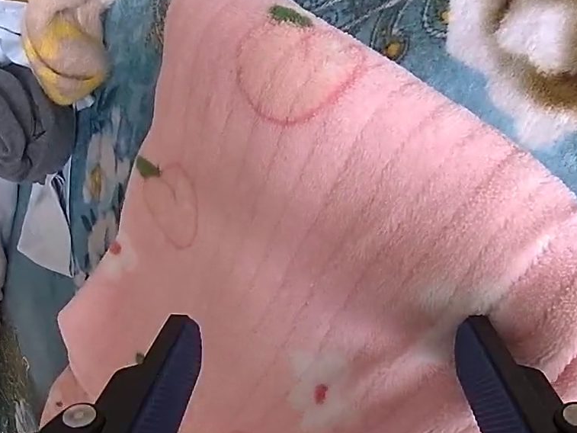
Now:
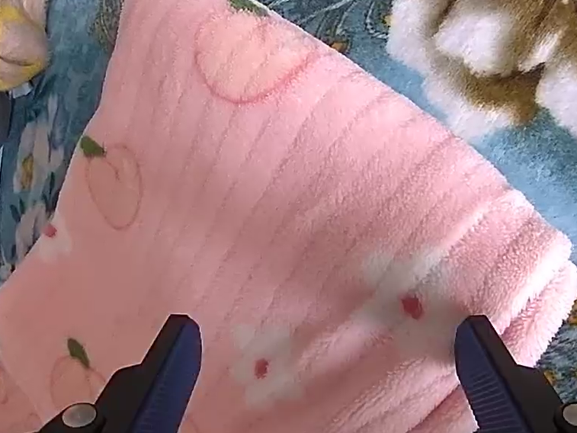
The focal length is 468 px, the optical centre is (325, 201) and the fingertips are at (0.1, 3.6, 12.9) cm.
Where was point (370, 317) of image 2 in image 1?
[429, 350]
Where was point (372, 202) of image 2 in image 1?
[427, 231]
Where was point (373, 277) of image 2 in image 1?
[432, 312]
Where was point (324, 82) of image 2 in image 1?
[373, 98]
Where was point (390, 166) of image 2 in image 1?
[446, 191]
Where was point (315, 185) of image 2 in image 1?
[368, 211]
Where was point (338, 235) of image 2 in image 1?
[392, 266]
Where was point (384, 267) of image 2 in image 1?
[443, 303]
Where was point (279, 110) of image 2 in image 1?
[327, 130]
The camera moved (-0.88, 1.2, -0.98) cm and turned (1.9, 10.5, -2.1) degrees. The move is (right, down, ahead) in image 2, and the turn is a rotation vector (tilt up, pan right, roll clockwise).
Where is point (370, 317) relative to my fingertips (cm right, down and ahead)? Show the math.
Match in image 1: (429, 350)
Lens distortion: too large to triangulate
Estimated depth ≈ 13.9 cm
Right of the camera = (x - centre x) × depth / focal length = (370 - 325) × 13.9 / 468 = 1.3 cm
Down from the camera = (y - centre y) × depth / focal length = (317 - 201) × 13.9 / 468 = 3.4 cm
From the fingertips = (right, down, depth) - fingertips = (1.3, 3.4, 13.9) - (0.1, 3.6, 12.9) = (1.2, -0.2, 1.0) cm
Between the fingers? maybe
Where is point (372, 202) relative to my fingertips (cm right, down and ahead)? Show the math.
Match in image 1: (427, 231)
Lens distortion: small
With the camera's turn undone = (427, 231) rotated by (-1.9, -10.5, 2.1) degrees = (338, 248)
Shift in y = 248 - 202 = 46 px
Pixels from centre = 248 - 201 = 47 px
Depth = (focal length × move down - pixels from centre × move ahead) / shift = (468 × 1.2 - 47 × (-0.98)) / 46 = (561.6 - (-46.06)) / 46 = 607.66 / 46 = 13.2 cm
Right of the camera = (x - centre x) × depth / focal length = (372 - 325) × 13.2 / 468 = 1.3 cm
Down from the camera = (y - centre y) × depth / focal length = (202 - 201) × 13.2 / 468 = 0.0 cm
From the fingertips = (right, down, depth) - fingertips = (1.3, 0.0, 13.2) - (0.1, 3.6, 12.9) = (1.2, -3.6, 0.3) cm
Between the fingers? no
